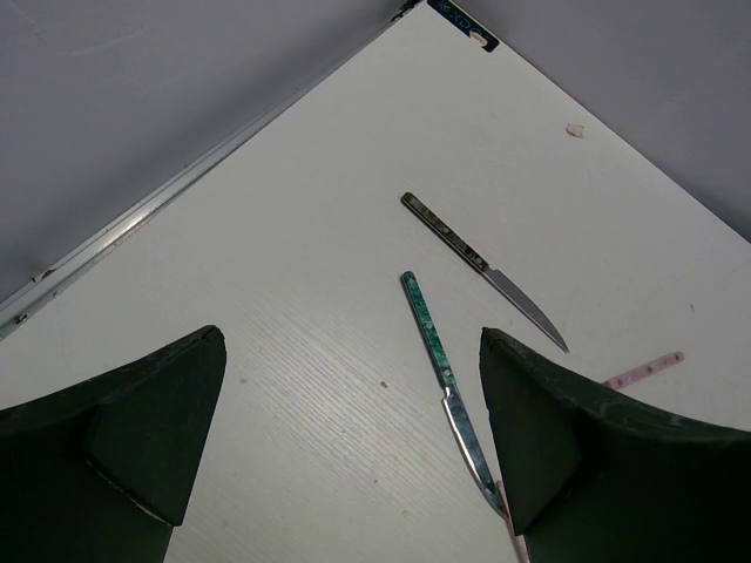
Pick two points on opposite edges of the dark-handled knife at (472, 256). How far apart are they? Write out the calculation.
Physical size ≈ 22.2 cm
Opposite edges: (405, 195), (562, 338)
Size in the image = √((562 − 405)² + (338 − 195)²) = 212 px
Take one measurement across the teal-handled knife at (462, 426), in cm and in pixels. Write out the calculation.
Physical size ≈ 22.4 cm
Opposite edges: (404, 274), (494, 509)
Size in the image = √((494 − 404)² + (509 − 274)²) = 252 px
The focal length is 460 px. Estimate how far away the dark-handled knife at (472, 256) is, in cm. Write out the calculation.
Depth = focal length × physical size ÷ size in the image = 460 × 22.2 ÷ 212 = 48.2 cm
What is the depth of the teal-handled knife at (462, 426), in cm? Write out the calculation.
Depth = focal length × physical size ÷ size in the image = 460 × 22.4 ÷ 252 = 40.9 cm
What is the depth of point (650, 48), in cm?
54.1
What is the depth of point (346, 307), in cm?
42.6
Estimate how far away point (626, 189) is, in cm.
59.0
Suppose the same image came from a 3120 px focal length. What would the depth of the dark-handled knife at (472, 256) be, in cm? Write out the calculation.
Depth = focal length × physical size ÷ size in the image = 3120 × 22.2 ÷ 212 = 326.7 cm
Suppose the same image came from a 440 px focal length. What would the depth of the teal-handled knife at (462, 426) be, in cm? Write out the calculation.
Depth = focal length × physical size ÷ size in the image = 440 × 22.4 ÷ 252 = 39.1 cm
